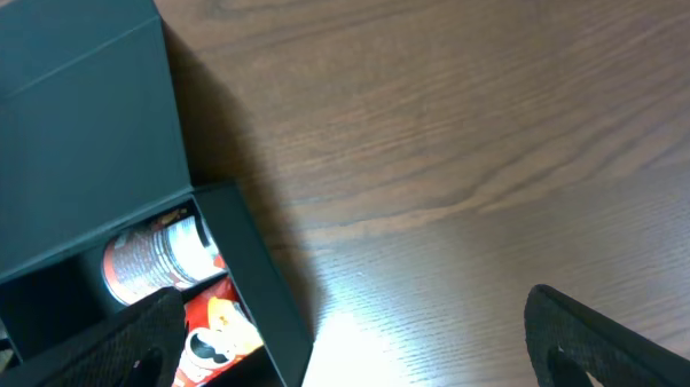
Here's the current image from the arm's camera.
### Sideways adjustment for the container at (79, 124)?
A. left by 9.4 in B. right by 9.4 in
A.

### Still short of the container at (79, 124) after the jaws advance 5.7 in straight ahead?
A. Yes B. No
A.

